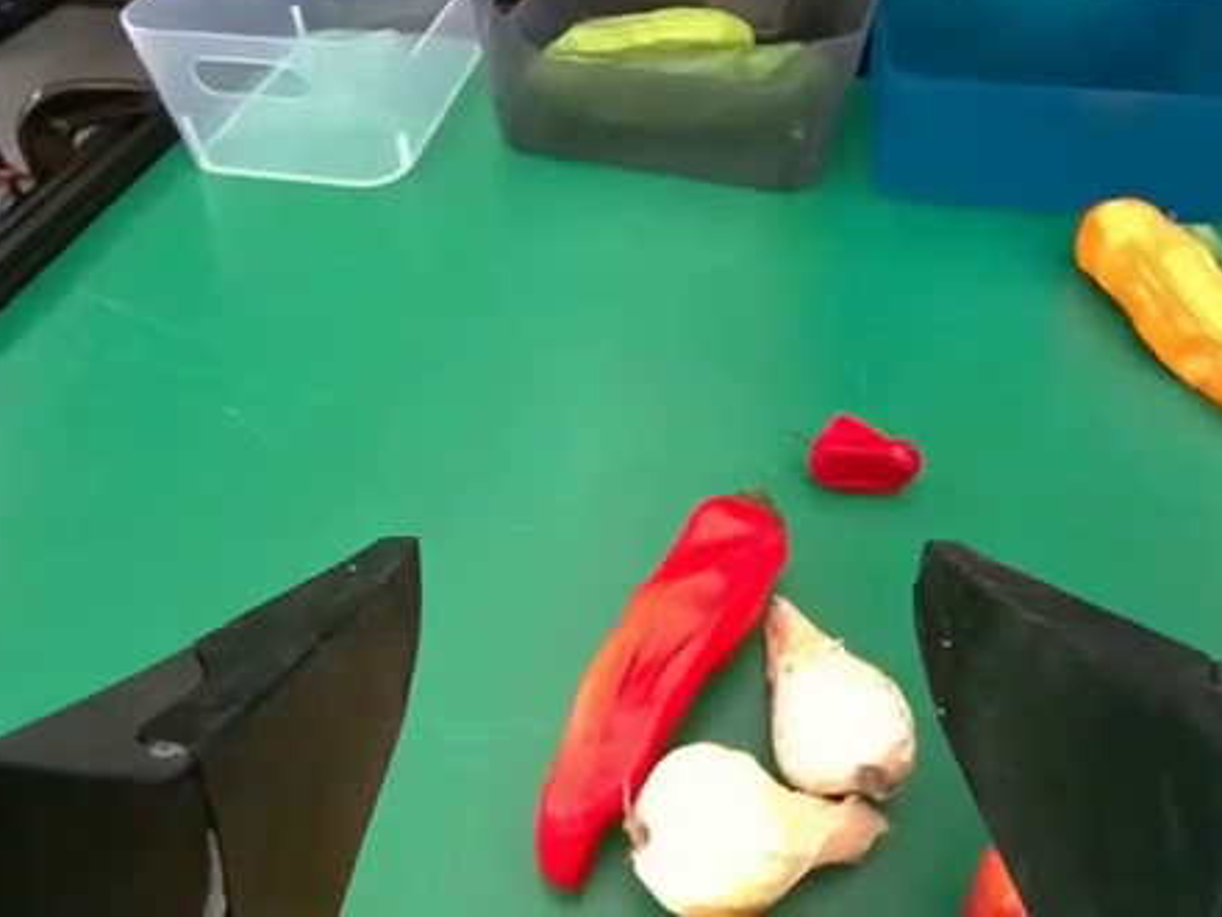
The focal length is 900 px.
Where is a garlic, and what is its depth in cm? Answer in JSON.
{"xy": [834, 704], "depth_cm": 23.6}
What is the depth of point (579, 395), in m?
0.36
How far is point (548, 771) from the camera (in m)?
0.26
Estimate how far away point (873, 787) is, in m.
0.23
